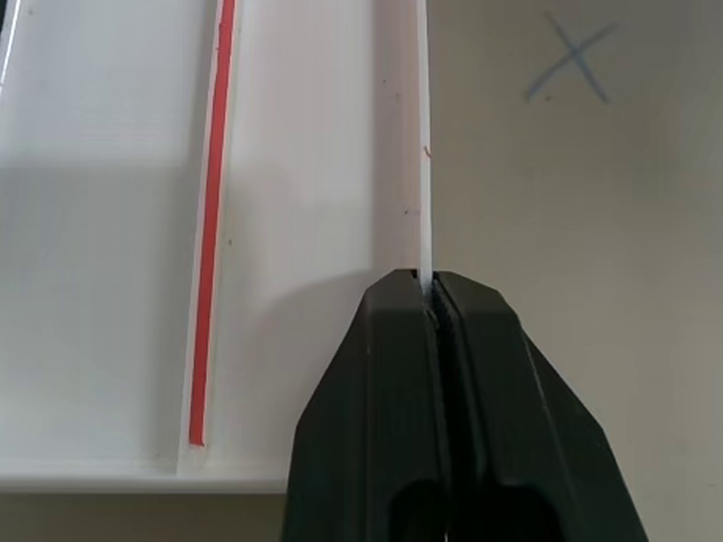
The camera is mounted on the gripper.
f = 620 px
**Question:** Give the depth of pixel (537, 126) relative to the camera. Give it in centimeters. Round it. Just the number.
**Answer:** 13

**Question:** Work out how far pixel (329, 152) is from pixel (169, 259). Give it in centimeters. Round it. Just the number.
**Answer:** 4

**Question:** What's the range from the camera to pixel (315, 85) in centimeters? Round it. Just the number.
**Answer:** 13

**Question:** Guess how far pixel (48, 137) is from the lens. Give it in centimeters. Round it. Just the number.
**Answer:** 12

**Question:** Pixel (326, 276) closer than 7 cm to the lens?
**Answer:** nope

